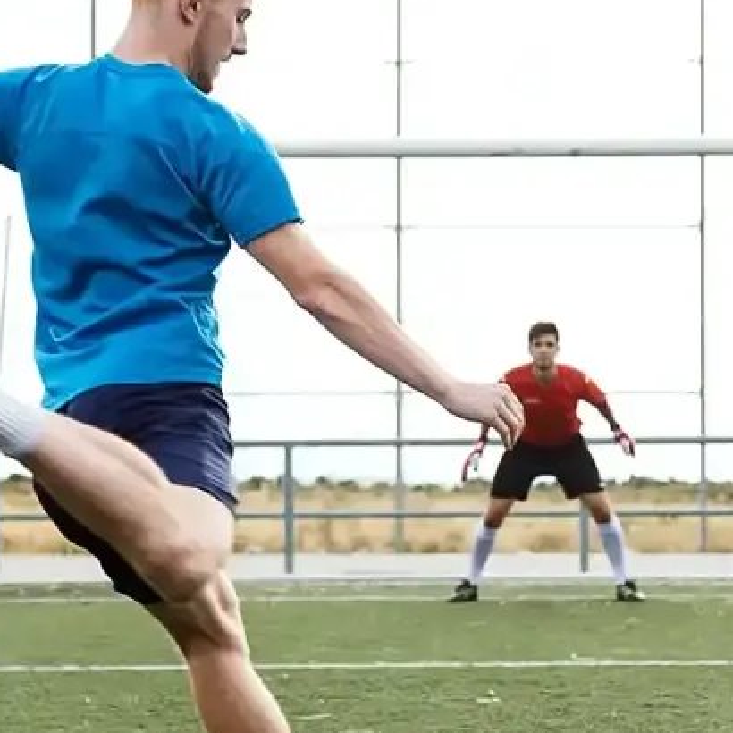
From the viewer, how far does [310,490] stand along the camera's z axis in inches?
551

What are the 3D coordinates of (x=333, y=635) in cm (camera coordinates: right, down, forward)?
(-16, 126, 854)

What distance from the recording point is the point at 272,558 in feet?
46.7

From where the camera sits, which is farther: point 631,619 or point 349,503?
point 349,503

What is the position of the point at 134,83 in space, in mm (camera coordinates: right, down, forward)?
(-374, -458, 2974)

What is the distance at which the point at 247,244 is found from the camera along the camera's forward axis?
9.27 feet

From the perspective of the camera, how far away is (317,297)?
9.19 feet

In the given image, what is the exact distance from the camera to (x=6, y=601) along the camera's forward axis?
36.9ft

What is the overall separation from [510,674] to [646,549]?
8202 mm

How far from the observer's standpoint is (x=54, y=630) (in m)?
9.01

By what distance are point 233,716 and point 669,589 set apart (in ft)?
31.2

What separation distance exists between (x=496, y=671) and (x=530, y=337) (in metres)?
4.58

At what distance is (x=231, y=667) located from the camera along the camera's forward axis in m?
3.03

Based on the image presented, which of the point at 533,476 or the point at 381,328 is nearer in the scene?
the point at 381,328

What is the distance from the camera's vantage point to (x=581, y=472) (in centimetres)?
1112

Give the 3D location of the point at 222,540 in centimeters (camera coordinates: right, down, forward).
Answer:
(-23, 28, 290)

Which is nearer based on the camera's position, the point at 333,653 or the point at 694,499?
the point at 333,653

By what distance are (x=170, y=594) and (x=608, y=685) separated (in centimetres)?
366

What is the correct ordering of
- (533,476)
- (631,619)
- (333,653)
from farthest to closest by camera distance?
(533,476), (631,619), (333,653)

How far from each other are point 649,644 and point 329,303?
5.43 metres

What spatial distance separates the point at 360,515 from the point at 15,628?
16.9 ft

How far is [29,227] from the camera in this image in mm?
3131

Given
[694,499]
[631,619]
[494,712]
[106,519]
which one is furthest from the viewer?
[694,499]
